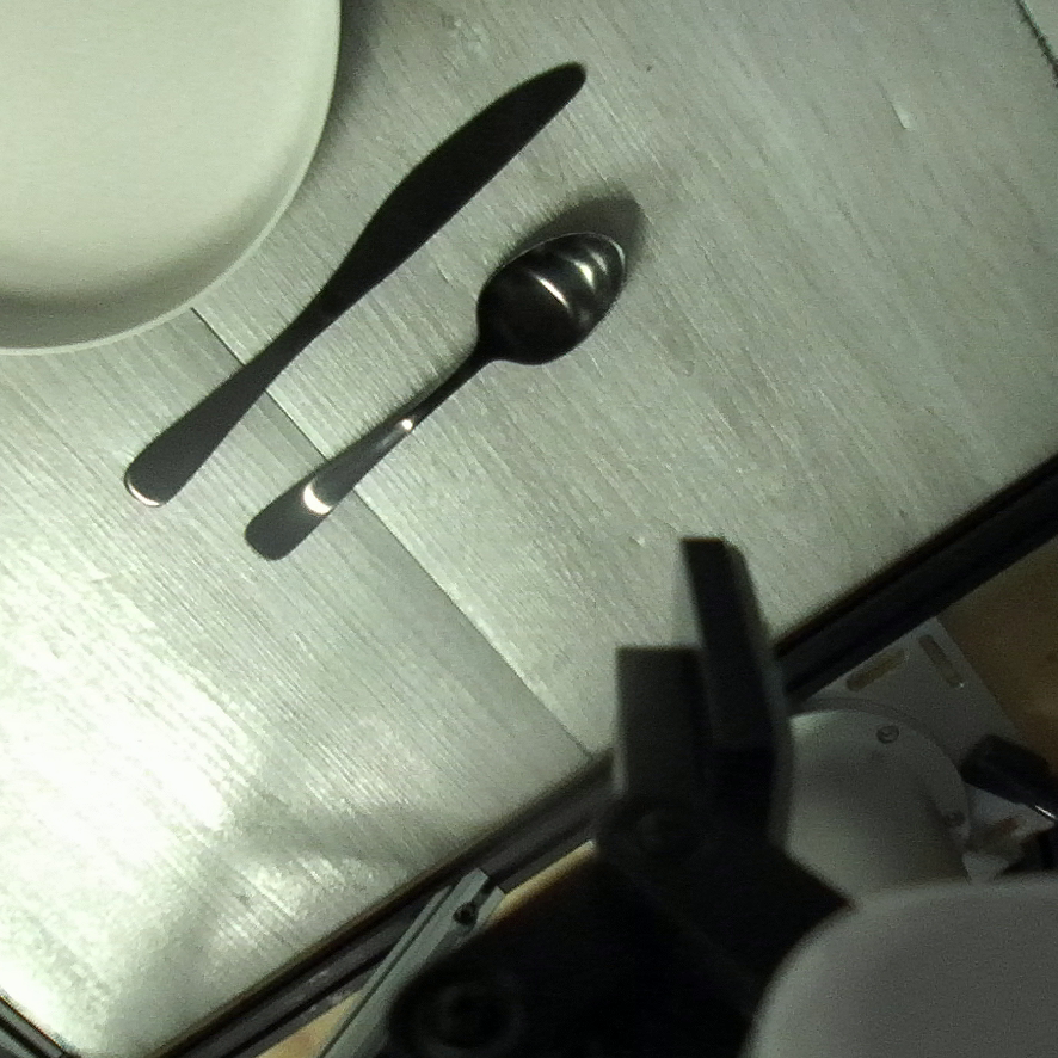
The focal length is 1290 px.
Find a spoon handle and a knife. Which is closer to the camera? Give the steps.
Spoon handle: at (299, 511), depth ≈ 52.9 cm
Knife: at (490, 140), depth ≈ 47.2 cm
Compare the depths: 47.2 < 52.9
Closer: knife
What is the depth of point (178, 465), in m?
0.520
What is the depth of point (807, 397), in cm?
51.6
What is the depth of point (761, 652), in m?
0.127
